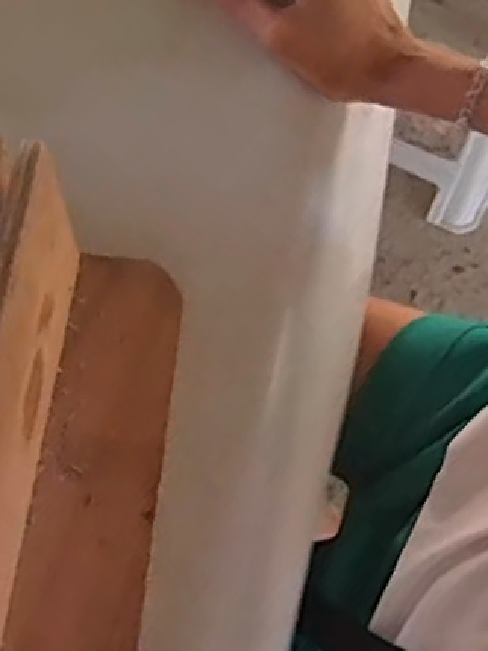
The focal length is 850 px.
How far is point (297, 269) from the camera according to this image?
0.427 metres

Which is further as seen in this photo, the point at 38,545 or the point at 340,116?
the point at 340,116

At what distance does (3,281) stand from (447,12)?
50.11 inches

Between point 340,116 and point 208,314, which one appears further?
point 340,116

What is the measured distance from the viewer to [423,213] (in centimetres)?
130.5

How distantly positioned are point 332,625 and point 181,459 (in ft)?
0.591

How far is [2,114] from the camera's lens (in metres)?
0.428

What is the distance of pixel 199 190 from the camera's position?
0.426 m

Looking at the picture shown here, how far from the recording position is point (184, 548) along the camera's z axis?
0.364 metres

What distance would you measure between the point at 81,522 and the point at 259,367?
0.348 feet

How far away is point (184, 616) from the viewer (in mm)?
358

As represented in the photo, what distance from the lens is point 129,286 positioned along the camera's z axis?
0.388m

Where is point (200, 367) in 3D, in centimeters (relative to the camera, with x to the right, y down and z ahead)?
(-2.0, 1.9, 38.7)

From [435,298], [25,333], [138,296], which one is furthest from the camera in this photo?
[435,298]

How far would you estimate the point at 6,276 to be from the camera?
278mm

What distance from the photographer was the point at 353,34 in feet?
1.403

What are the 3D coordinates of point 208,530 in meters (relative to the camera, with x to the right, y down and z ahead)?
(-0.016, 0.086, 0.375)

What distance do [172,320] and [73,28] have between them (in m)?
0.184

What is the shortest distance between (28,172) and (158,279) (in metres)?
0.111

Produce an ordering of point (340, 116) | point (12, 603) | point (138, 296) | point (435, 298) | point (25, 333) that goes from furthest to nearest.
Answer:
point (435, 298), point (340, 116), point (138, 296), point (12, 603), point (25, 333)

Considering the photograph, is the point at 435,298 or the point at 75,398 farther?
the point at 435,298

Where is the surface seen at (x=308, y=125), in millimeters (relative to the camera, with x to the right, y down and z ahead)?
(34, -104, 435)

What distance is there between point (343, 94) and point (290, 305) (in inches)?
4.58
